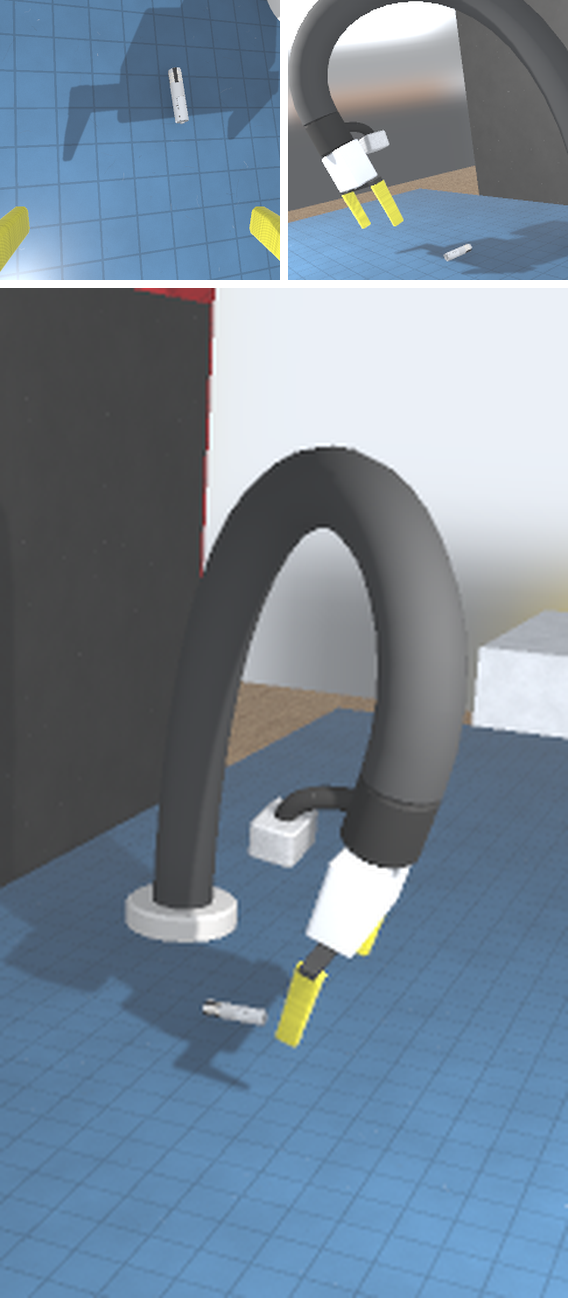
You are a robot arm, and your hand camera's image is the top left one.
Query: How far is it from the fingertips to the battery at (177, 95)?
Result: About 0.107 metres.
